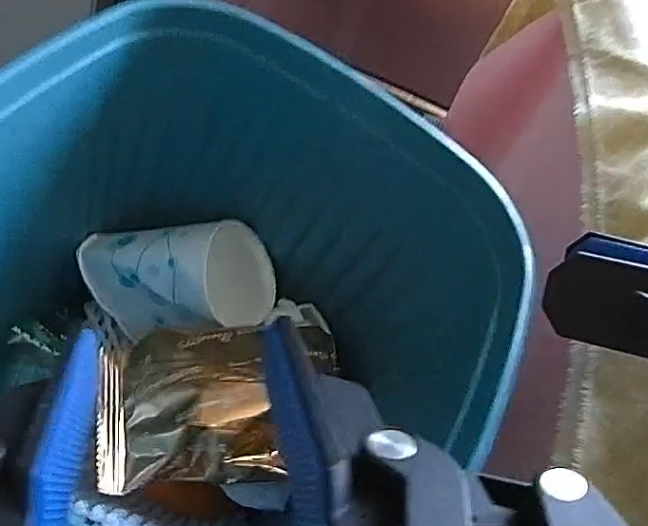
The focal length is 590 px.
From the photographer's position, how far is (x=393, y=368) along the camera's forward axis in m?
0.265

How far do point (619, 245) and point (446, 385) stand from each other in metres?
0.083

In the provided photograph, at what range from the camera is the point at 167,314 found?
0.269 m

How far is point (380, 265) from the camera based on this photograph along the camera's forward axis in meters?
0.265

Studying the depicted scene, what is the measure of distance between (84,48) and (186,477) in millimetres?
165

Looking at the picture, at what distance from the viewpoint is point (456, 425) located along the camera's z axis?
17.5cm

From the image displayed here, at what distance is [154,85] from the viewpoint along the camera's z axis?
0.229 meters

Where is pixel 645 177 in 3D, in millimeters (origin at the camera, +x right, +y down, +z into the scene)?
(129, -28, 205)

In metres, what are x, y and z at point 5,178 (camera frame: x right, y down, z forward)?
(-0.116, -0.030, 0.189)

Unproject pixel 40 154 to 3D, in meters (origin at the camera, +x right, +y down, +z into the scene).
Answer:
(-0.107, -0.041, 0.202)

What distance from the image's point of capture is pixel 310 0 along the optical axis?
0.574 metres

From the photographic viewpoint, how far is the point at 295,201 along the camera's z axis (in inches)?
10.40

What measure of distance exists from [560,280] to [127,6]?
0.180m

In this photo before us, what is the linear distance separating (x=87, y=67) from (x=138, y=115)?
0.044 metres

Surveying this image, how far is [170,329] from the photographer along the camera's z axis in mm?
266

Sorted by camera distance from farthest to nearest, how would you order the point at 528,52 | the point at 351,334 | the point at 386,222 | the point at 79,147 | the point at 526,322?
1. the point at 528,52
2. the point at 351,334
3. the point at 386,222
4. the point at 79,147
5. the point at 526,322

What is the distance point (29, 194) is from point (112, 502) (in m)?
0.128

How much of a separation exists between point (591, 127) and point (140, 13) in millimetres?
199

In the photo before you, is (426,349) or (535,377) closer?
(535,377)

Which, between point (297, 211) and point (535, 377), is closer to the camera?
point (535, 377)

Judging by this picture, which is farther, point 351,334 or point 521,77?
point 521,77

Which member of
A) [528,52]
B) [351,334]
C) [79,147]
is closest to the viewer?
[79,147]

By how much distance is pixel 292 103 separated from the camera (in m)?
0.234
